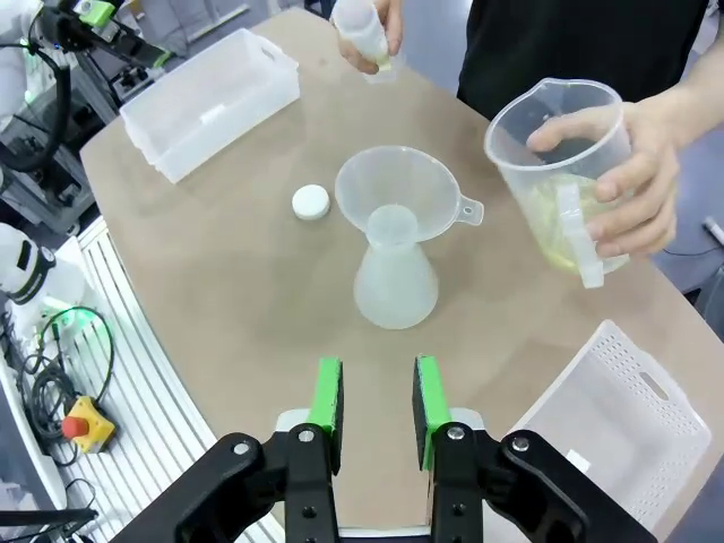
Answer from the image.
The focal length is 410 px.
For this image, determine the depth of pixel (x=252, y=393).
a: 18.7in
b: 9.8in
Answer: a
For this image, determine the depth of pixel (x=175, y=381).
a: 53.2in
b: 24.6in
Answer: b
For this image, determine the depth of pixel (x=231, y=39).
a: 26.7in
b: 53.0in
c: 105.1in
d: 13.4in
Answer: a
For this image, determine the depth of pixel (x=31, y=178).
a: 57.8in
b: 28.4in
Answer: a
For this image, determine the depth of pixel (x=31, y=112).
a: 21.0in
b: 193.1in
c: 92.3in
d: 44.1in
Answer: d
